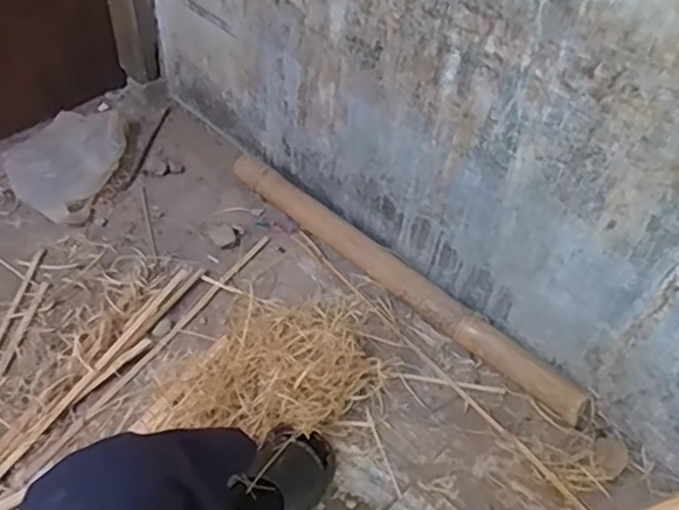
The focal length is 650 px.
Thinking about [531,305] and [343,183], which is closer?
[531,305]

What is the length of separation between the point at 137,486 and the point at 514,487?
0.747 meters

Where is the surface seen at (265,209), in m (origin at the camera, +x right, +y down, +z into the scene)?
(-0.167, -0.104, 1.475)

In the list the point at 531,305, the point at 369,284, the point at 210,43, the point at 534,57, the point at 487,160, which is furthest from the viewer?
the point at 210,43

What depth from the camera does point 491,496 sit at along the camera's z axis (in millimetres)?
1049

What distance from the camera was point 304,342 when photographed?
108.7 cm

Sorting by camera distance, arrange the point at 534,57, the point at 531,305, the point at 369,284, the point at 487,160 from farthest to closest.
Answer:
the point at 369,284
the point at 531,305
the point at 487,160
the point at 534,57

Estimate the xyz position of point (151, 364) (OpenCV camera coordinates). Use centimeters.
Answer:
(-33.8, 19.7, 116.9)

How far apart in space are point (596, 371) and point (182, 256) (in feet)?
2.760

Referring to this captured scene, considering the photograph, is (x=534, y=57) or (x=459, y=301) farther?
(x=459, y=301)

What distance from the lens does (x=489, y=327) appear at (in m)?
1.228

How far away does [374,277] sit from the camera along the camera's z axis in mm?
1298

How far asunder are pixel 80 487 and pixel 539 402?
0.882 metres

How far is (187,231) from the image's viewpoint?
4.664ft

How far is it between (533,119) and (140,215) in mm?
893

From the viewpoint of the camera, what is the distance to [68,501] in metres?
0.458

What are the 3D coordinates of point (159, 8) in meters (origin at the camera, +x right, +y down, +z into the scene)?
(-0.430, -0.589, 1.538)

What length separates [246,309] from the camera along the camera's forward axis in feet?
3.857

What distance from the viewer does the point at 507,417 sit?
3.758 feet

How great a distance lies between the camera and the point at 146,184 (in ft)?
4.980

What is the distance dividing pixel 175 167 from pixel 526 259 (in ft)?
2.843

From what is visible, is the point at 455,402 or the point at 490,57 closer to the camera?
the point at 490,57

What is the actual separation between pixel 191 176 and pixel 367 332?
0.620m
